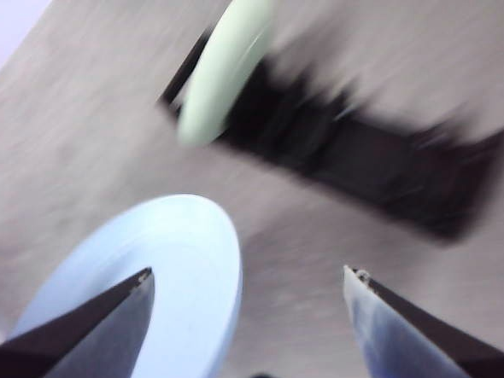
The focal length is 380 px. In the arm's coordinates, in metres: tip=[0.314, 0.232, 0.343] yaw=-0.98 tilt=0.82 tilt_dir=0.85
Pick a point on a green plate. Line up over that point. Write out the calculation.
Green plate: at (225, 72)
Spot straight below the gripper: (331, 345)
Gap right in the image: about -0.079 m
Gap up in the image: about 0.258 m
Image right, in the arm's axes = (cos(yaw), sin(yaw)) = (cos(-0.98), sin(-0.98)) = (0.557, -0.830)
Image up, in the arm's axes = (-sin(yaw), cos(yaw)) = (0.830, 0.557)
Move = gap right * image right + gap up * image up = -0.079 * (0.557, -0.830) + 0.258 * (0.830, 0.557) = (0.170, 0.209) m
New position = tip + move = (0.314, 0.232) + (0.170, 0.209) = (0.484, 0.441) m
Length of the move = sqrt(0.170^2 + 0.209^2) = 0.269 m
Lined up before moving (within 0.02 m)? 0.269 >= 0.02, so no
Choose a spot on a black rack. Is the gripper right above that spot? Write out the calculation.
Black rack: at (378, 163)
Spot straight below the gripper: (331, 345)
Gap right in the image: about 0.073 m
Gap up in the image: about 0.210 m
Image right, in the arm's axes = (cos(yaw), sin(yaw)) = (cos(-0.98), sin(-0.98)) = (0.557, -0.830)
Image up, in the arm's axes = (-sin(yaw), cos(yaw)) = (0.830, 0.557)
Move = gap right * image right + gap up * image up = 0.073 * (0.557, -0.830) + 0.210 * (0.830, 0.557) = (0.215, 0.056) m
New position = tip + move = (0.314, 0.232) + (0.215, 0.056) = (0.529, 0.288) m
Length of the move = sqrt(0.215^2 + 0.056^2) = 0.222 m
Lined up (within 0.02 m)? 0.222 >= 0.02, so no
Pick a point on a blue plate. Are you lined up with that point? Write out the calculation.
Blue plate: at (183, 273)
Spot straight below the gripper: (331, 345)
Gap right in the image: about -0.096 m
Gap up in the image: about 0.040 m
Image right, in the arm's axes = (cos(yaw), sin(yaw)) = (cos(-0.98), sin(-0.98)) = (0.557, -0.830)
Image up, in the arm's axes = (-sin(yaw), cos(yaw)) = (0.830, 0.557)
Move = gap right * image right + gap up * image up = -0.096 * (0.557, -0.830) + 0.040 * (0.830, 0.557) = (-0.020, 0.102) m
New position = tip + move = (0.314, 0.232) + (-0.020, 0.102) = (0.294, 0.334) m
Length of the move = sqrt((-0.020)^2 + 0.102^2) = 0.104 m
Lined up (within 0.02 m)? 0.104 >= 0.02, so no
